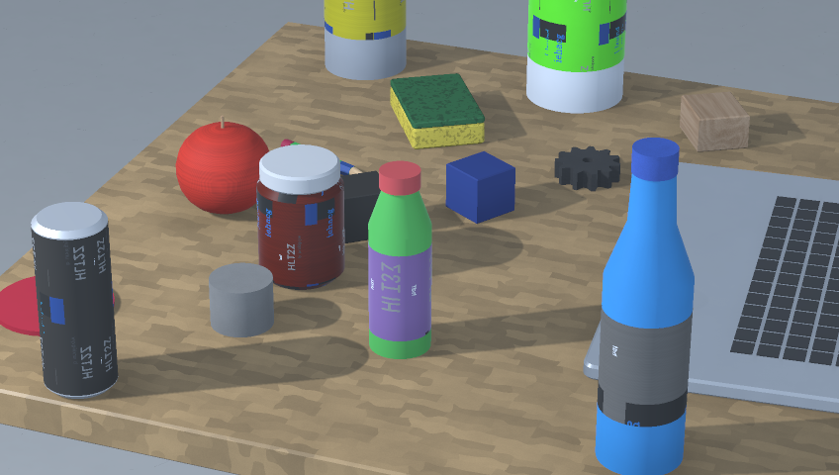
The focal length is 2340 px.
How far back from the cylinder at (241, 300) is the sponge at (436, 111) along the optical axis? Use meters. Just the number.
0.32
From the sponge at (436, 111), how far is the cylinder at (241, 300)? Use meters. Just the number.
0.38
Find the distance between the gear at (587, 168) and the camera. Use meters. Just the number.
1.96
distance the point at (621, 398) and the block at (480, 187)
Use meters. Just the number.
0.38
